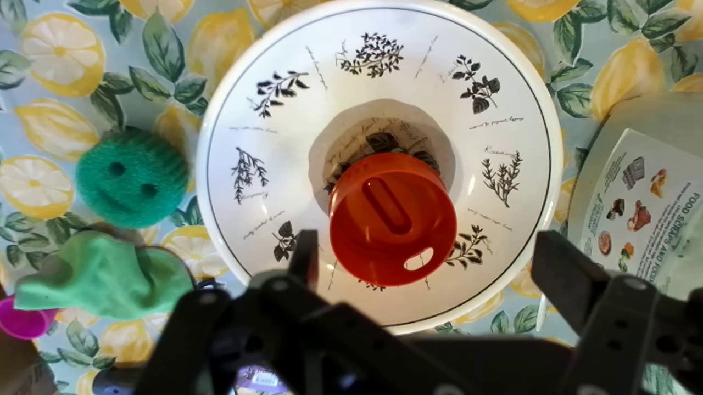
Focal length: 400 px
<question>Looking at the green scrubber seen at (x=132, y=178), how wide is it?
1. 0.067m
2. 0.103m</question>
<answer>2</answer>
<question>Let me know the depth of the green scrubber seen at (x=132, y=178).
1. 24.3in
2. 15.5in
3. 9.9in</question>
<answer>2</answer>
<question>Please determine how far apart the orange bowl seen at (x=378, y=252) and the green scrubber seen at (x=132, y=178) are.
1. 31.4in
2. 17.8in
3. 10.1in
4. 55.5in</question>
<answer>3</answer>
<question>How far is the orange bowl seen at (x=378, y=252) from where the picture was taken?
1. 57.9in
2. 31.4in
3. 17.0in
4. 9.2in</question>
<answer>3</answer>
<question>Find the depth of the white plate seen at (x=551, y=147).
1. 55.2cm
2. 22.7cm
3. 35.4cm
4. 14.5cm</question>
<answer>3</answer>
